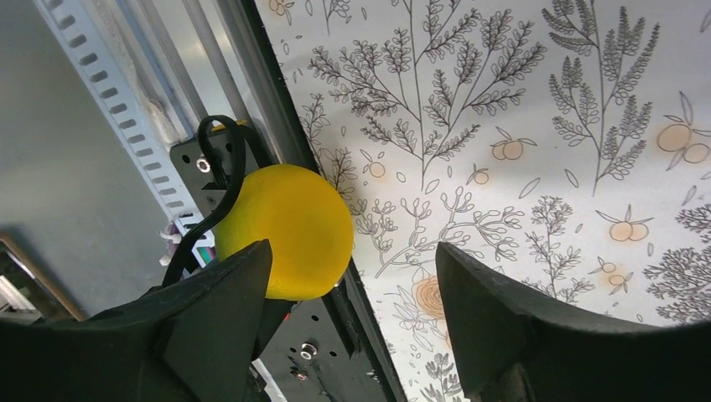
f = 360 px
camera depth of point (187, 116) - 22.7 cm
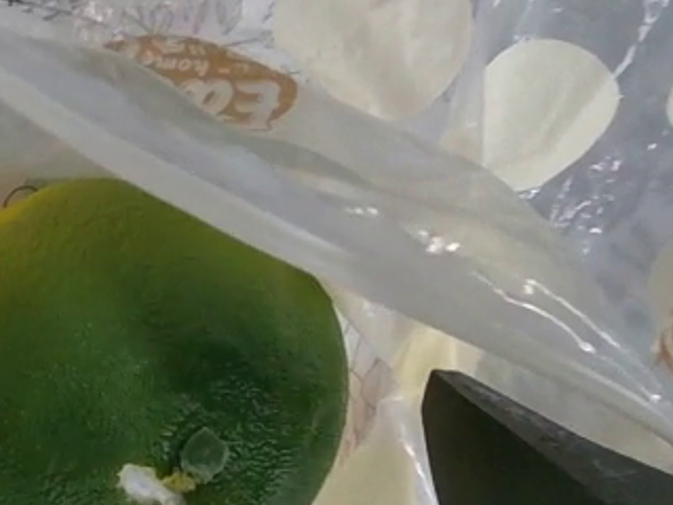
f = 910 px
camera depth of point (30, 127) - 16.1 cm
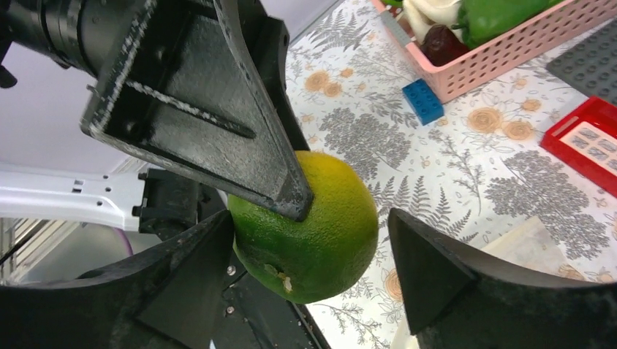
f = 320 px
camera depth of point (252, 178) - 12.1 cm
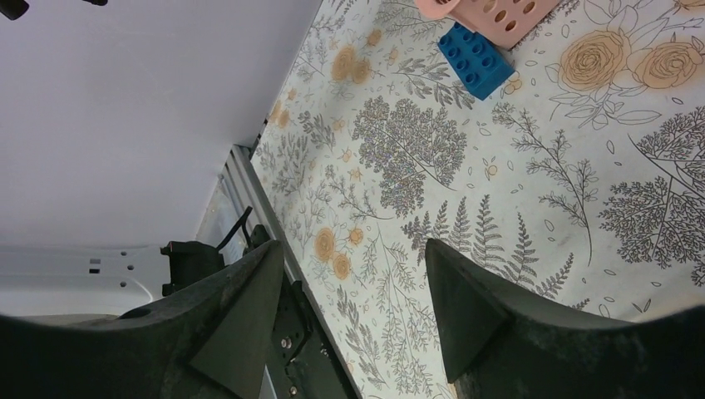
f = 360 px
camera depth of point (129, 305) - 36.3 cm
